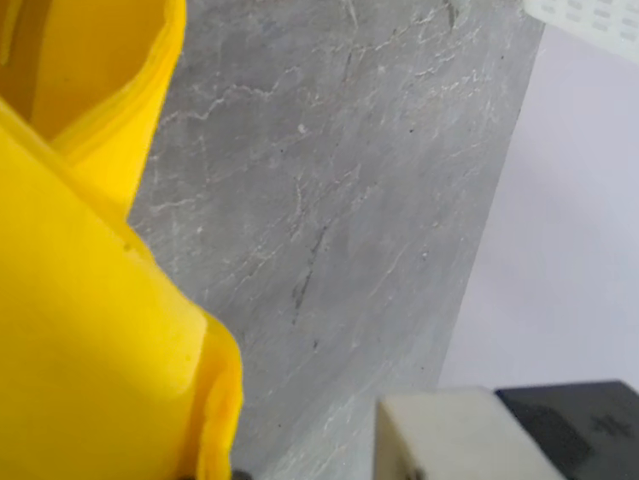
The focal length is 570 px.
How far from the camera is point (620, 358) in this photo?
0.60m

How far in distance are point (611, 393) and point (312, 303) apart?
0.12 metres

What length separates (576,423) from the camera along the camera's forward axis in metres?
0.11

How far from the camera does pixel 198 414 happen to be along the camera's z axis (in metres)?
0.09

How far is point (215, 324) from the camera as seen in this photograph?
9.9 centimetres

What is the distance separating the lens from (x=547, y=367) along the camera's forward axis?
62.1 cm

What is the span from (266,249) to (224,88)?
2.27 inches

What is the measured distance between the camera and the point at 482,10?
311 mm

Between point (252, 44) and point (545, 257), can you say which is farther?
point (545, 257)

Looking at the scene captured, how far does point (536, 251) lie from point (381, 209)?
0.37 metres

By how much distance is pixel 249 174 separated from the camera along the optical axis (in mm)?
156

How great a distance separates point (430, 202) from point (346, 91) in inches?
6.18

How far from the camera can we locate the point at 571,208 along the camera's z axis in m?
0.58

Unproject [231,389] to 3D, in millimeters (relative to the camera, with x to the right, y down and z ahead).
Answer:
(-15, 23, 98)

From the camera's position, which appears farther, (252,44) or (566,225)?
(566,225)

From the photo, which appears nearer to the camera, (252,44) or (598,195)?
(252,44)

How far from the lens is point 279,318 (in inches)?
7.98

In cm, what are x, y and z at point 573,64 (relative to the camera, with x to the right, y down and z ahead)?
(20.9, -14.3, 53.5)

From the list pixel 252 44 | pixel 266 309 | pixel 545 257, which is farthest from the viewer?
pixel 545 257

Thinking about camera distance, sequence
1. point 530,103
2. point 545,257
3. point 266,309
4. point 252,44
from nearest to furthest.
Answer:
point 252,44 → point 266,309 → point 530,103 → point 545,257

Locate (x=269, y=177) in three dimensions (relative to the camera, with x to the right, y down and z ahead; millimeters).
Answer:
(-15, -17, 166)

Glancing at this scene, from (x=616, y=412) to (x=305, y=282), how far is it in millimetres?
116

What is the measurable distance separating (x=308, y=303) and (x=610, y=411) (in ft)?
0.41
